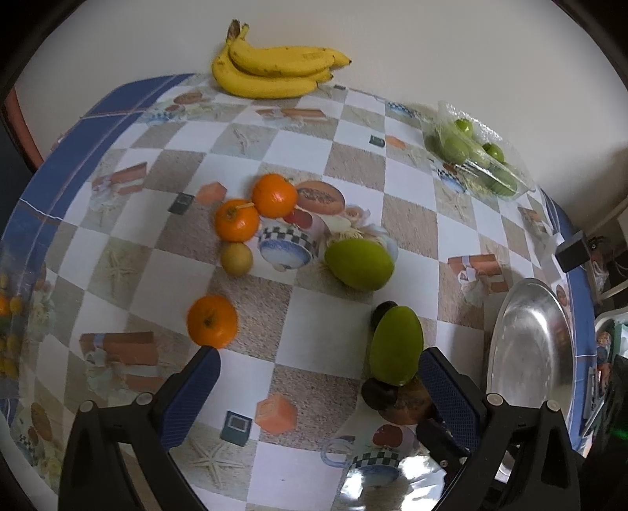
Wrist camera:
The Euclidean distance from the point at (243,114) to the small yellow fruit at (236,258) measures 22.7 cm.
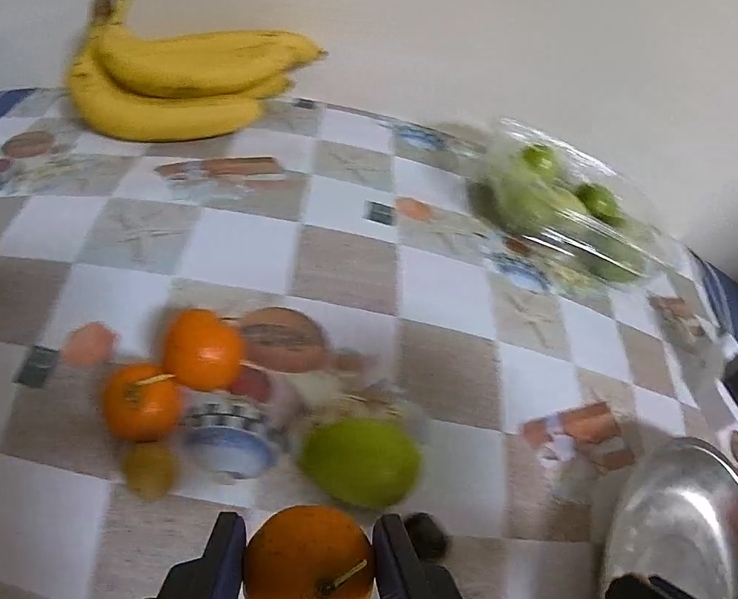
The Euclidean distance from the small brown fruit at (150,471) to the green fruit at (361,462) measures 9.0 cm.
